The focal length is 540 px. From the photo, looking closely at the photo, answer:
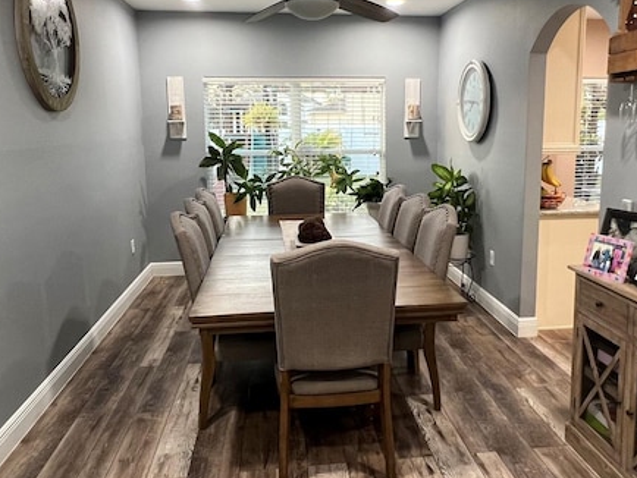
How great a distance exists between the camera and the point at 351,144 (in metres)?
5.86

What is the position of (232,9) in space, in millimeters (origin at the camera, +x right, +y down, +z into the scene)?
(-839, -2261, 5238)

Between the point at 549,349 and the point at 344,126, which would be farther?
the point at 344,126

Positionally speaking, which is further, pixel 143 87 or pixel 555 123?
pixel 143 87

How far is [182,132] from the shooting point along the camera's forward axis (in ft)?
18.3

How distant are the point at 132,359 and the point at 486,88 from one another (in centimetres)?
333

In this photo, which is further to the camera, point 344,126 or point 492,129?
point 344,126

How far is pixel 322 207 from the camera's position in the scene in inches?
195

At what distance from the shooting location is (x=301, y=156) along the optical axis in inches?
229

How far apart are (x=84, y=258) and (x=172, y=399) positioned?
1254 millimetres

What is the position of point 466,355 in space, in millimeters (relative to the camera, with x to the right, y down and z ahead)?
(1006, 788, 3667)

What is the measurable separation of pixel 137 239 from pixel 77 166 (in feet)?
5.40

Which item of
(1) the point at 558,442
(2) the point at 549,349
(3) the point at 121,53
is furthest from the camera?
(3) the point at 121,53

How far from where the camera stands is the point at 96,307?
4.05 meters

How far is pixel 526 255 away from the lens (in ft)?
12.7

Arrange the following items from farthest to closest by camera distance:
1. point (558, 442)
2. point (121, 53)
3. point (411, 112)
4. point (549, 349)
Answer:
point (411, 112) → point (121, 53) → point (549, 349) → point (558, 442)

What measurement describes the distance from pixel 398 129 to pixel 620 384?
13.2 feet

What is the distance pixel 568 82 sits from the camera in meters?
3.96

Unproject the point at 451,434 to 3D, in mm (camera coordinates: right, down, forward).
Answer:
(673, 981, 2749)

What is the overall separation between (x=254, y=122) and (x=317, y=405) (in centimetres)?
394

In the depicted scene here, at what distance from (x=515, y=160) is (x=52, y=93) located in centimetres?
309

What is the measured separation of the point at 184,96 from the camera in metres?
5.53

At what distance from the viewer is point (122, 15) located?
4.87m
